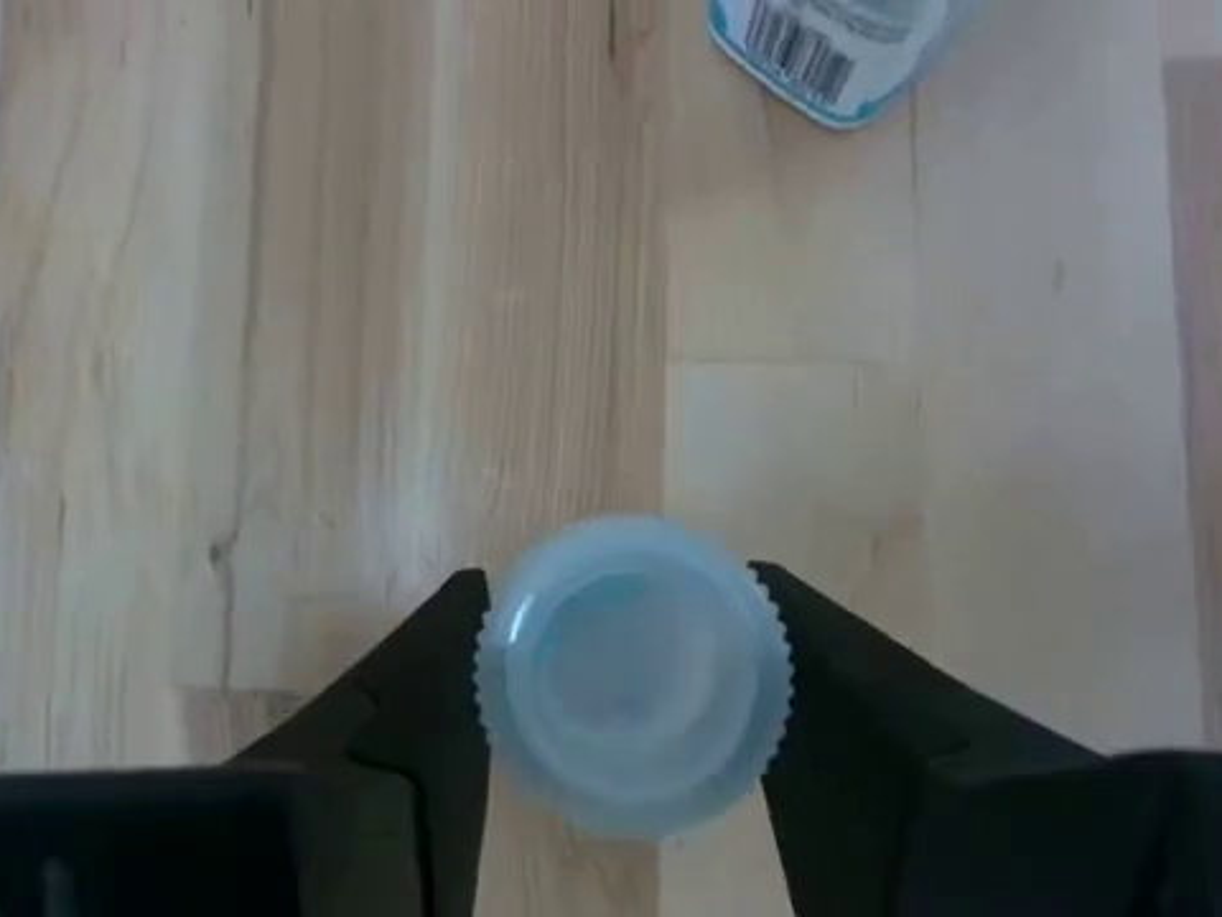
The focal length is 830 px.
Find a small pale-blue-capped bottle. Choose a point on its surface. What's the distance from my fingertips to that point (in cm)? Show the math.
Where the fingertips would meet: at (606, 611), depth ≈ 11.0 cm
Small pale-blue-capped bottle: at (630, 676), depth ≈ 8.5 cm
Forward = object depth − fingertip depth = 8.5 − 11.0 = -2.5 cm
Right of the fingertips ≈ 0.0 cm
Down from the fingertips ≈ 0.2 cm
Straight-line distance = √(forward² + right² + down²) = √((-2.5)² + 0.0² + 0.2²) = 2.5 cm
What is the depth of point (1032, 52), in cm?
14.6
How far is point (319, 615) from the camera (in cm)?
14.4
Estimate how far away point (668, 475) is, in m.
0.143
